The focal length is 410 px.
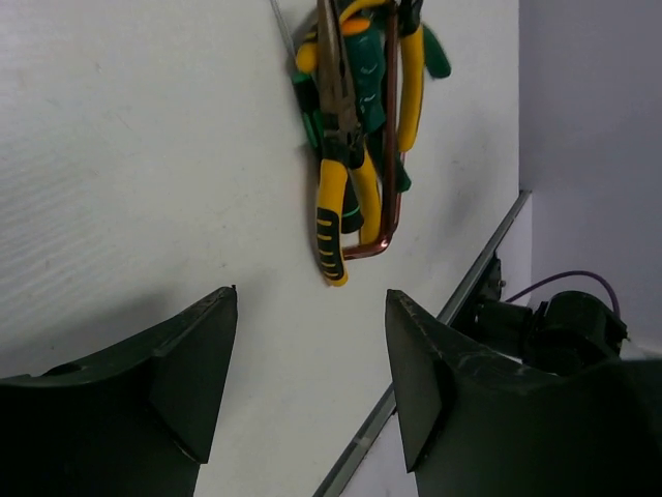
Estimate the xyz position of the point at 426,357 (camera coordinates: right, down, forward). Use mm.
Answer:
(21, 22, 84)

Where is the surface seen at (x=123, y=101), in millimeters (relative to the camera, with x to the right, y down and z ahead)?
(-75, -57, 152)

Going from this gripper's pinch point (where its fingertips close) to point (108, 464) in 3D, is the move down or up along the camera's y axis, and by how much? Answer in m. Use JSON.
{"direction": "down", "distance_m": 0.019}

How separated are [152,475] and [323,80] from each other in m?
0.186

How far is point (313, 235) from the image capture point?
0.824ft

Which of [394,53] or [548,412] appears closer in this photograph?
[548,412]

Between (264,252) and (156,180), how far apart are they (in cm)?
7.1

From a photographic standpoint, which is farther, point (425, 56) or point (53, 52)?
point (425, 56)

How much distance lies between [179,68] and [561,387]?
17.7 centimetres

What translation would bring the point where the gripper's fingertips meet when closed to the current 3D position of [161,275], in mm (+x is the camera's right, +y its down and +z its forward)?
(-64, -7, 25)

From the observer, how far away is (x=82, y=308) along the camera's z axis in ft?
0.494

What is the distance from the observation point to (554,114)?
0.590m

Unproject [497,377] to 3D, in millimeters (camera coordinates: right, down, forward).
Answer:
(30, 21, 69)

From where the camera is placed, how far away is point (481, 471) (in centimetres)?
6.2

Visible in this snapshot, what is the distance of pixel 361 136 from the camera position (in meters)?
0.235

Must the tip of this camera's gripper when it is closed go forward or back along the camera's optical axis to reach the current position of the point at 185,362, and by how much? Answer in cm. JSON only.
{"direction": "back", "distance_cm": 5.2}

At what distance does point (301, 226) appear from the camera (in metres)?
0.241

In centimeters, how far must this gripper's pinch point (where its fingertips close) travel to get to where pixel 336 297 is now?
13.2

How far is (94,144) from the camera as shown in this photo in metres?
0.146

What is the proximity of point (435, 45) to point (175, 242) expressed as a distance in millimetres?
259

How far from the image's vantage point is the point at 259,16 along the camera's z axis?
19.6 cm

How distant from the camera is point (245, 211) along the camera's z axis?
0.675 ft

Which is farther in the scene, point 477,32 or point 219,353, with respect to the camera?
point 477,32

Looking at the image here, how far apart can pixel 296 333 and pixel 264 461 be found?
0.257ft

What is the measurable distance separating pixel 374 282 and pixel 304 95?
0.154 meters

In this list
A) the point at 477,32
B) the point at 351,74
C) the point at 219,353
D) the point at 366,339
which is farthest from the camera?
the point at 477,32

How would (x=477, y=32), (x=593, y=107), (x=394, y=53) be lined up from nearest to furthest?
(x=394, y=53) < (x=477, y=32) < (x=593, y=107)
